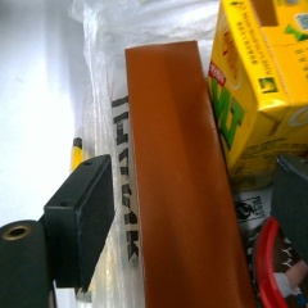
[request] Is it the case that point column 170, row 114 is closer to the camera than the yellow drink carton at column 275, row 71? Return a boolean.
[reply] false
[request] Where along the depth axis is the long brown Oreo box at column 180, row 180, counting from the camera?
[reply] 14.4 cm
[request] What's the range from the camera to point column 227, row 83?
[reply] 13.9 cm
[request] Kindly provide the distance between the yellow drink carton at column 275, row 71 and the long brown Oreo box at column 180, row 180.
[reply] 6.9 cm
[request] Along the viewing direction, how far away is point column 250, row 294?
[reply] 11.9 cm
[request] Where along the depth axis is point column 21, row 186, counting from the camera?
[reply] 20.6 cm
